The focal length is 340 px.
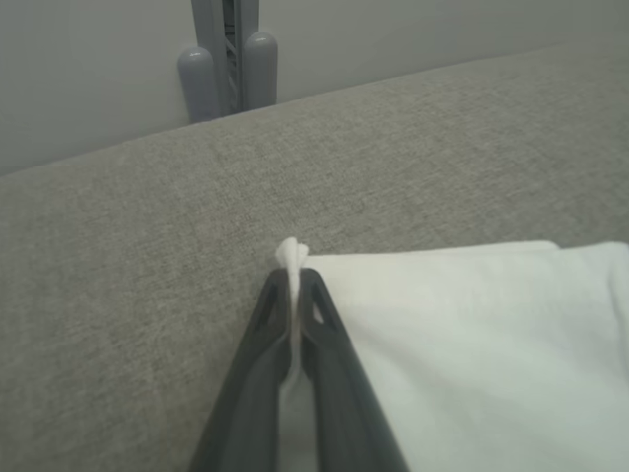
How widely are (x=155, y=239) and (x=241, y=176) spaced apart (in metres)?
0.040

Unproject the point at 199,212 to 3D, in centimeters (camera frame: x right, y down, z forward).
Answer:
(-4.0, -0.8, 11.8)

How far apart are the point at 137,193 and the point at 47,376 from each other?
65 mm

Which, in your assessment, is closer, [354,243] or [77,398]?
[77,398]

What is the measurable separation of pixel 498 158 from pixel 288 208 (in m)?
0.098

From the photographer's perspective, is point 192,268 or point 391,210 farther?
point 391,210

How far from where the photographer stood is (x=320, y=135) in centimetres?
15.0

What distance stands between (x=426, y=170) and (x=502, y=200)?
32 mm

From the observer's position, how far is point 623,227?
13.8 centimetres

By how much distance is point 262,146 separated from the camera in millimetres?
142

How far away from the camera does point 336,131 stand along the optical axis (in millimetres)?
153

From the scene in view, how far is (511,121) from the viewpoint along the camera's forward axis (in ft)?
0.569

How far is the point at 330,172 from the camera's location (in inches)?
5.37

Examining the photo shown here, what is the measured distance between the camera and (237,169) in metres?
0.132

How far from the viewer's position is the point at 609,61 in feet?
0.793

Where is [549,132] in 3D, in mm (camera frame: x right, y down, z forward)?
(115, -51, 172)

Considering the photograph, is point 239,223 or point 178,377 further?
point 239,223
